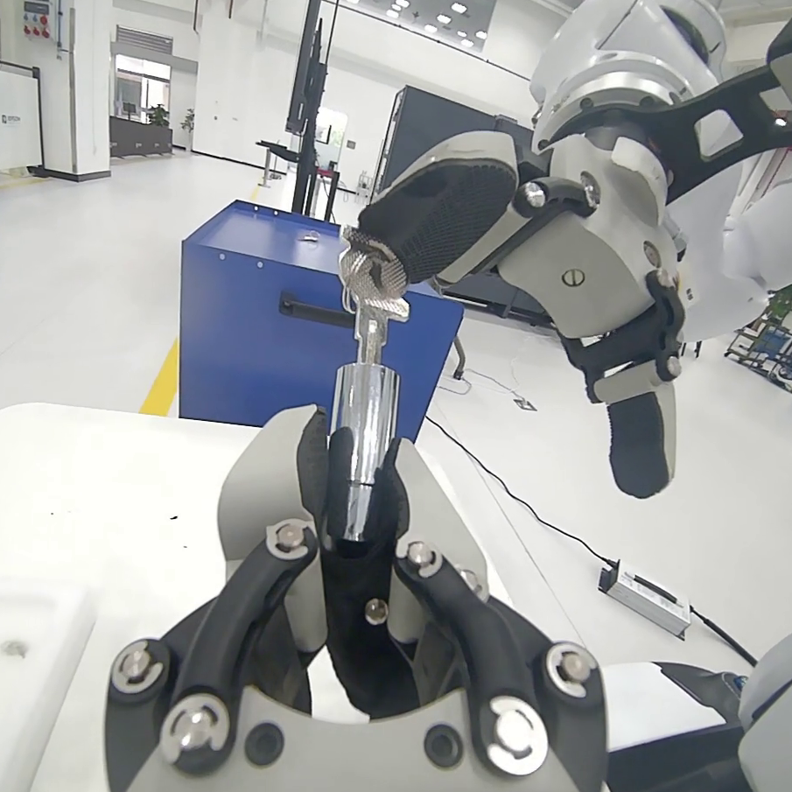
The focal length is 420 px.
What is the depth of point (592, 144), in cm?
15.7
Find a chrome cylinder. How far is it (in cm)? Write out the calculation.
Position in the image: (366, 399)
Endpoints: (351, 541), (369, 363)
Size in the image = sqrt((369 - 351)**2 + (541 - 363)**2) = 179 px
Real size ~ 5.2 cm
Distance = focal length * real size / size in the image = 420 * 5.2 / 179 = 12.2 cm
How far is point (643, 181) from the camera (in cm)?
15.6
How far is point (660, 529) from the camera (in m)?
1.857
